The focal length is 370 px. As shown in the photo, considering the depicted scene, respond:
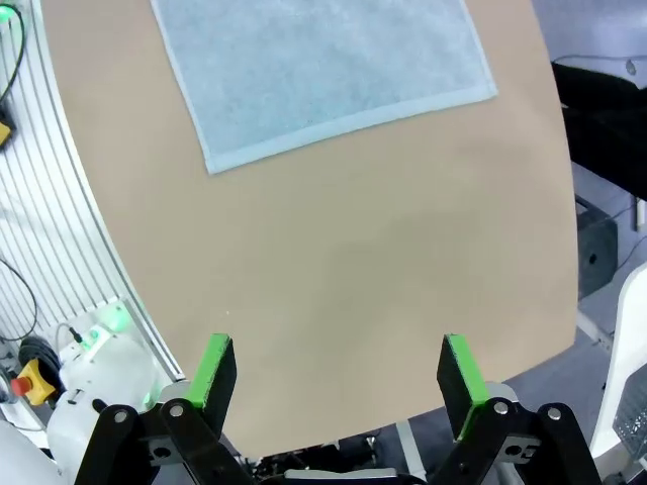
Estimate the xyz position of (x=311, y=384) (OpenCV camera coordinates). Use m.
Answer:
(-0.019, 0.187, 0.490)

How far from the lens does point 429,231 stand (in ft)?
1.402

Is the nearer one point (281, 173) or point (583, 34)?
point (281, 173)

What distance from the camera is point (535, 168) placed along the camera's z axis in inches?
16.16

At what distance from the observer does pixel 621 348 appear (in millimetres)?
549

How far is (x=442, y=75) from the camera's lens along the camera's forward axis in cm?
36.6

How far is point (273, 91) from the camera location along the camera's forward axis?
363 millimetres

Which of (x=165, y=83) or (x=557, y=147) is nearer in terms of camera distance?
(x=165, y=83)

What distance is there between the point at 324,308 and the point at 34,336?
0.643m

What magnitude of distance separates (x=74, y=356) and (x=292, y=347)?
17.03 inches

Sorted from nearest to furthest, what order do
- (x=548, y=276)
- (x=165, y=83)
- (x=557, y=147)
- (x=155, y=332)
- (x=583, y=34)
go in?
(x=165, y=83) → (x=557, y=147) → (x=548, y=276) → (x=155, y=332) → (x=583, y=34)

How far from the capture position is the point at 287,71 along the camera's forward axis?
1.169 feet

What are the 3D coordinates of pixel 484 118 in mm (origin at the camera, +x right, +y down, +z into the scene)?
(188, -156, 387)

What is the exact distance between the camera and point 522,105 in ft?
1.257

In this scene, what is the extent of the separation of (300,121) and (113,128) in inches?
8.65

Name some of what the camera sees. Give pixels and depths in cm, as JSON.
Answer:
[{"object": "table", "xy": [354, 273], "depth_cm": 43.8}, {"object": "towel", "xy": [325, 72], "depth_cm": 35.9}]

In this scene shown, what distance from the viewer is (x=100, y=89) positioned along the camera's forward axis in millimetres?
342

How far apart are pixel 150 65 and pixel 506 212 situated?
46.4cm
